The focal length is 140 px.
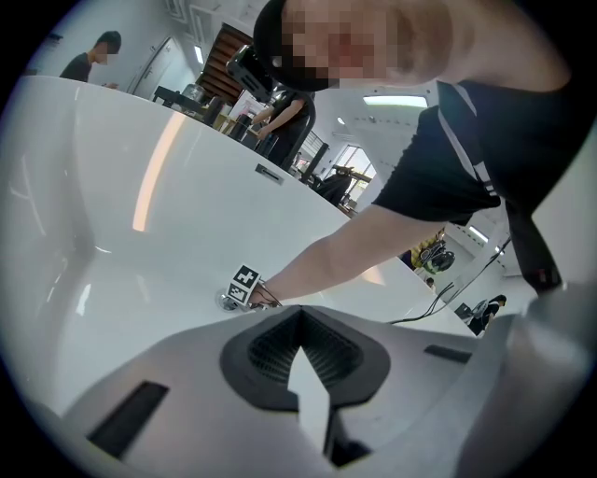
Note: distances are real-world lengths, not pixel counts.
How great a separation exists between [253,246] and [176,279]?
31.3 cm

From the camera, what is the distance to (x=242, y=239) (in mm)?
523

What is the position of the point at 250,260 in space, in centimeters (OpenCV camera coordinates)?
(-20.6, 10.4, 57.3)

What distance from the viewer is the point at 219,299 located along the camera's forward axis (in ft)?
1.479

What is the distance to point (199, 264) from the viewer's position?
44.2cm

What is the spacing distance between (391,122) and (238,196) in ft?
11.011

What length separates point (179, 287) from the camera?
38.2 centimetres

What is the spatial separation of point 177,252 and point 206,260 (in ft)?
0.347

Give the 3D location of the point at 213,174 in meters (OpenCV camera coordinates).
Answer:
(-0.255, -0.185, 0.361)

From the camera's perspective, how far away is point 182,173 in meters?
0.310

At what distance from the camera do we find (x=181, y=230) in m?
0.381

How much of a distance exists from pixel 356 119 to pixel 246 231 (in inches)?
161.19

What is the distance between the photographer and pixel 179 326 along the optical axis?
312mm

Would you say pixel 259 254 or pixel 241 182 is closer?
pixel 241 182

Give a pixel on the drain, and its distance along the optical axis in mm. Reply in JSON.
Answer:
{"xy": [226, 300], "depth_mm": 458}

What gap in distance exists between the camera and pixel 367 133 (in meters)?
3.056

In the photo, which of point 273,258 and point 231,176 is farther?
point 273,258

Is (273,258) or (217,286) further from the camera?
(273,258)
